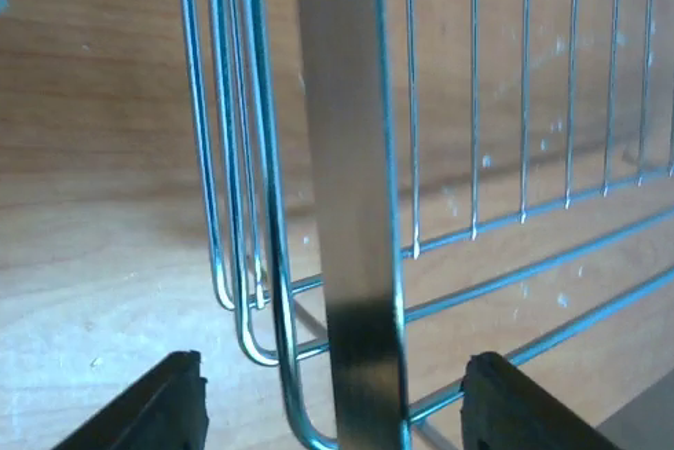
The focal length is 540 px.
1. Compute the distance along the gripper's forward axis from the finger tips to the rack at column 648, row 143. Say it as you would aloud.
twenty-three centimetres
2. Figure out whether the rack lies left or right of the hand.
right
